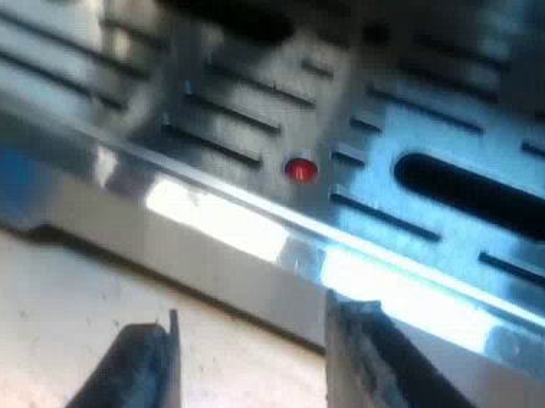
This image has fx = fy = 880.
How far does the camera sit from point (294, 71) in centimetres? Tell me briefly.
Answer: Its depth is about 30.6 cm.
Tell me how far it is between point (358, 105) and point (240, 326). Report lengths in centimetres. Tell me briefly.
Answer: Roughly 8.8 cm in a straight line.
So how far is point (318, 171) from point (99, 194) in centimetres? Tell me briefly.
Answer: My estimate is 7.0 cm.
